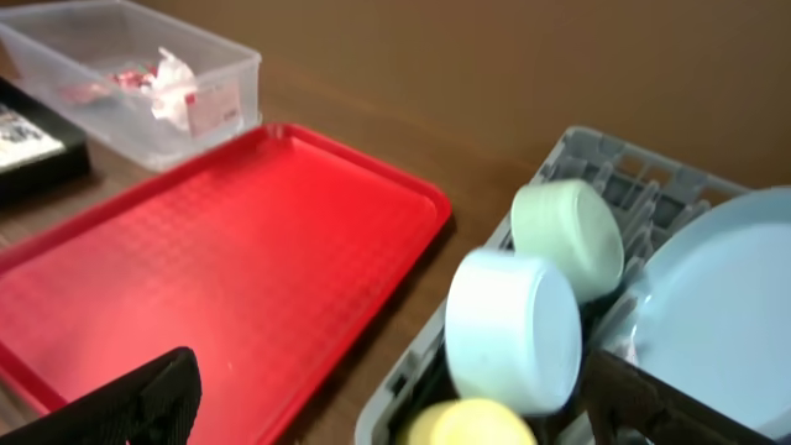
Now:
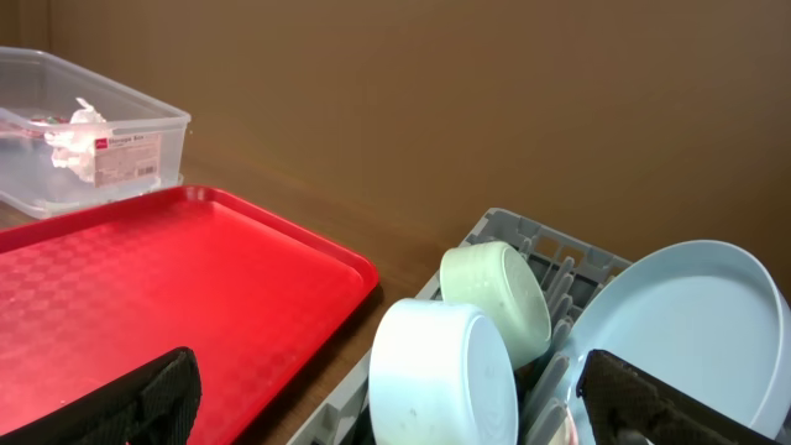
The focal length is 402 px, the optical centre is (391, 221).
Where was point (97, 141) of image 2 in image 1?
[186, 97]
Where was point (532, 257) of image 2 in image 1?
[612, 180]
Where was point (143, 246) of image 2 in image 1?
[240, 190]
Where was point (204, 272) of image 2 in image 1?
[294, 212]
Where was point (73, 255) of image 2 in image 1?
[188, 204]
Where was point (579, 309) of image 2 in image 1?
[661, 233]
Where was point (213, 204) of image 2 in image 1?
[292, 140]
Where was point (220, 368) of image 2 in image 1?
[319, 301]
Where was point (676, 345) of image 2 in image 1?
[757, 293]
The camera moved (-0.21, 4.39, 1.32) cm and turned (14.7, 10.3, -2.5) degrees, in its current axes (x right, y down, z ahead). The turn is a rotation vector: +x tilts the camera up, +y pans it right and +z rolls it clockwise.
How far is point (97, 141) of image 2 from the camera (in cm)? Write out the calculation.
In image 1: (186, 97)
Lens distortion: small
Corrected for the turn = (186, 97) rotated by (-14.7, -10.3, 2.5) degrees = (102, 186)
Shift in y = 186 − 141 = 45 px
Pixels from centre = 186 − 221 = -35 px
Depth = (focal length × move down − pixels from centre × move ahead) / shift = (402 × 4.39 − (-35) × 1.32) / 45 = (1764.78 − (-46.2)) / 45 = 1810.98 / 45 = 40.2 cm
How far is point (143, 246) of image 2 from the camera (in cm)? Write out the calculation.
In image 1: (240, 190)
Lens distortion: small
Corrected for the turn = (240, 190) rotated by (-14.7, -10.3, 2.5) degrees = (147, 287)
Shift in y = 287 − 246 = 41 px
Pixels from centre = 287 − 221 = 66 px
Depth = (focal length × move down − pixels from centre × move ahead) / shift = (402 × 4.39 − 66 × 1.32) / 41 = (1764.78 − 87.12) / 41 = 1677.66 / 41 = 40.9 cm
